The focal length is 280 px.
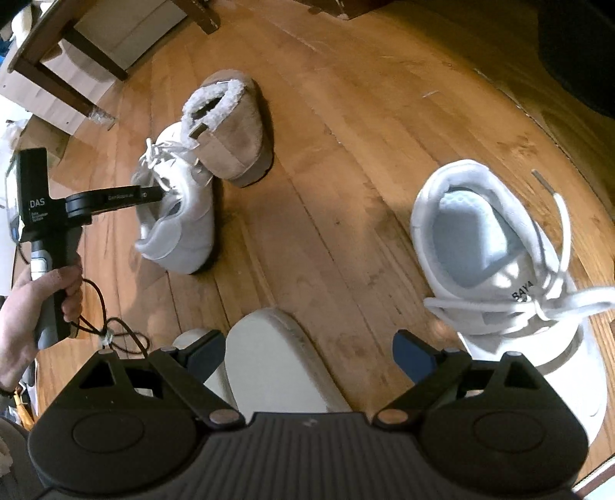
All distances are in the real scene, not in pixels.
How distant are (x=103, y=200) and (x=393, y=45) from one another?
419 mm

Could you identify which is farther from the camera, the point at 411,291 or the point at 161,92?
the point at 161,92

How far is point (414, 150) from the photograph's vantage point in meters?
0.266

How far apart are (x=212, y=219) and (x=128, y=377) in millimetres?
275

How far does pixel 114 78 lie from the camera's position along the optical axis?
2.510 ft

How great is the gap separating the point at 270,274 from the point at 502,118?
31.5 centimetres

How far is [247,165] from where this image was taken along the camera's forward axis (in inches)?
12.25

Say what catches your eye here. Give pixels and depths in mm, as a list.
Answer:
- white sneaker [181, 215]: 282 mm
- wood floor [327, 173]: 299 mm
- tan fleece-lined slipper [235, 135]: 289 mm

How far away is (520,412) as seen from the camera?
0.158 feet

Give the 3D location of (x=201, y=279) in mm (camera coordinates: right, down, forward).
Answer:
(-131, 11, 335)

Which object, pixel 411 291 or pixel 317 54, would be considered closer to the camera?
pixel 411 291

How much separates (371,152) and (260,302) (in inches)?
7.78

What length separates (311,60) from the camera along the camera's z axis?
0.358 meters

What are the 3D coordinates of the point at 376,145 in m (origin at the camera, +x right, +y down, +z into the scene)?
(0.072, -0.133, 0.284)

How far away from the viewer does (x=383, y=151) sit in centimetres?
28.0

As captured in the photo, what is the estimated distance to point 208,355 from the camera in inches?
4.12

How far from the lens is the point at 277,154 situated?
0.332 metres

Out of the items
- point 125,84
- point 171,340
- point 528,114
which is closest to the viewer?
point 528,114
